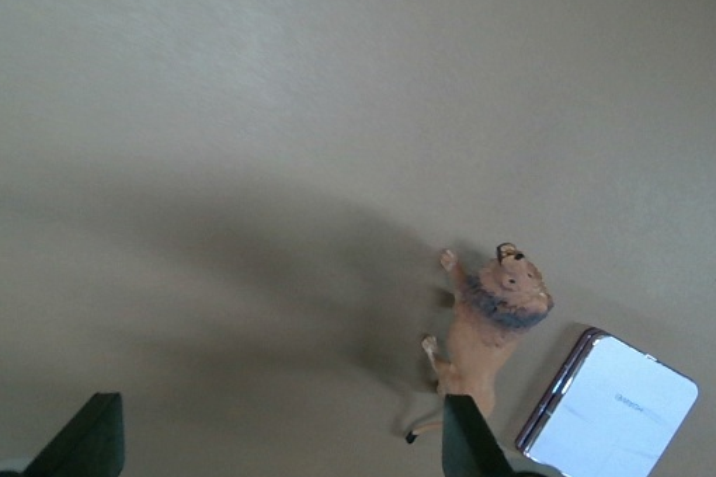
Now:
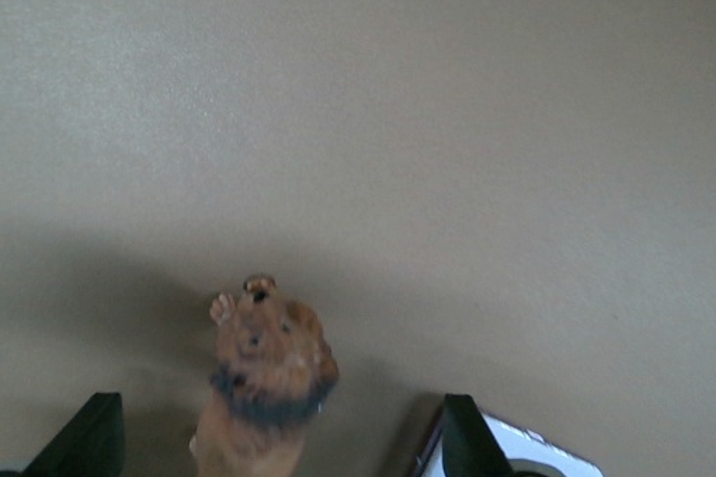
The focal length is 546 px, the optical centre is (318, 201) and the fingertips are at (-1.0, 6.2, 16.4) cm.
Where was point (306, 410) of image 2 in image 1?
[536, 322]
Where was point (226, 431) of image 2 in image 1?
[477, 332]
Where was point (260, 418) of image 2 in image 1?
[508, 325]
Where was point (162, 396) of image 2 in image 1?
[393, 313]
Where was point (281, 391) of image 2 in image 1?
[532, 309]
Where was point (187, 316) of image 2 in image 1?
[424, 262]
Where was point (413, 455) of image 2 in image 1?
[561, 364]
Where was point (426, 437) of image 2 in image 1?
[571, 352]
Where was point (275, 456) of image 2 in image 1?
[505, 349]
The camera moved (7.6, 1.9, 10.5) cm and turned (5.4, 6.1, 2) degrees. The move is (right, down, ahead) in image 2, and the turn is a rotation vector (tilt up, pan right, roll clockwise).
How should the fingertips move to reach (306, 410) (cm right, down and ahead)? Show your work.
Same point in image 1: (536, 322)
Lens distortion: small
Corrected for the turn = (536, 322) rotated by (-5.4, -6.1, -2) degrees = (480, 365)
Disparity in x = 480 − 306 = 174 px
Pixels from centre = 480 − 318 = 162 px
Depth = (focal length × move right − pixels from centre × move ahead) ÷ disparity = (546 × 7.6 − 162 × 10.5) ÷ 174 = (4149.6 − 1701) ÷ 174 = 2448.6 ÷ 174 = 14.1 cm
Right of the camera = (x − centre x) × depth ÷ focal length = (306 − 318) × 14.1 ÷ 546 = -0.3 cm
Down from the camera = (y − centre y) × depth ÷ focal length = (410 − 201) × 14.1 ÷ 546 = 5.4 cm
From the fingertips = (right, down, depth) − fingertips = (-0.3, 5.4, 14.1) − (-1.0, 6.2, 16.4) = (0.7, -0.8, -2.3) cm
Would the fingertips close on that exact spot? yes
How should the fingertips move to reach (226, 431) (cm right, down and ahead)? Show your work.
Same point in image 1: (477, 332)
Lens distortion: small
Corrected for the turn = (477, 332) rotated by (-5.4, -6.1, -2) degrees = (424, 379)
Disparity in x = 424 − 226 = 198 px
Pixels from centre = 424 − 318 = 106 px
Depth = (focal length × move right − pixels from centre × move ahead) ÷ disparity = (546 × 7.6 − 106 × 10.5) ÷ 198 = (4149.6 − 1113) ÷ 198 = 3036.6 ÷ 198 = 15.3 cm
Right of the camera = (x − centre x) × depth ÷ focal length = (226 − 318) × 15.3 ÷ 546 = -2.6 cm
Down from the camera = (y − centre y) × depth ÷ focal length = (431 − 201) × 15.3 ÷ 546 = 6.4 cm
From the fingertips = (right, down, depth) − fingertips = (-2.6, 6.4, 15.3) − (-1.0, 6.2, 16.4) = (-1.6, 0.2, -1.1) cm
Would the fingertips close on that exact spot? yes
